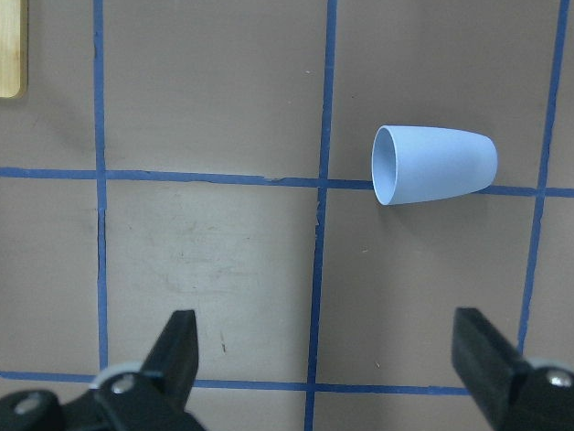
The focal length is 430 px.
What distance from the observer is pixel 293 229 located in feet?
1.544

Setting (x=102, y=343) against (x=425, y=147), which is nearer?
(x=425, y=147)

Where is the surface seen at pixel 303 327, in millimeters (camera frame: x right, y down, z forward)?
(19, 127, 487)

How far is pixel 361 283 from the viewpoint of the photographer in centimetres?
47.9

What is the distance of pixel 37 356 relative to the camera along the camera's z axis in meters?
0.494

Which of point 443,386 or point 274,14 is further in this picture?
point 443,386

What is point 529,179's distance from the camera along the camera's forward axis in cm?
46.2

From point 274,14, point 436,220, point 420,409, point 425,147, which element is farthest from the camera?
point 420,409

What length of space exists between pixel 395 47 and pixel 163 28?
0.240 m

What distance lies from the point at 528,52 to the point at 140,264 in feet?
1.556

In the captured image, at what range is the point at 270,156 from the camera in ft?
1.506

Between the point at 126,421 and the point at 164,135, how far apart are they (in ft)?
1.329

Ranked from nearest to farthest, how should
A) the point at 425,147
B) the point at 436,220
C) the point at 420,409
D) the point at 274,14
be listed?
the point at 425,147
the point at 274,14
the point at 436,220
the point at 420,409

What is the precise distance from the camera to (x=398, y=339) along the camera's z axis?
489mm

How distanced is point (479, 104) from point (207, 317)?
377 mm

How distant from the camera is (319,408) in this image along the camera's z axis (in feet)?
1.646

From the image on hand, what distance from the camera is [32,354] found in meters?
0.494

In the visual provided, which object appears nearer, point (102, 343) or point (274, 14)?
point (274, 14)

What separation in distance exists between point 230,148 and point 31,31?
23.6 cm

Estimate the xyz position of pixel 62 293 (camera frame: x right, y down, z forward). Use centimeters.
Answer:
(-25.2, 8.7, 48.3)

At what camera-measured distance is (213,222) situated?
0.470 metres

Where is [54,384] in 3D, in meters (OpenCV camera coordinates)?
(-0.270, 0.196, 0.498)

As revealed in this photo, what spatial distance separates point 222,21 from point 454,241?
1.120 feet
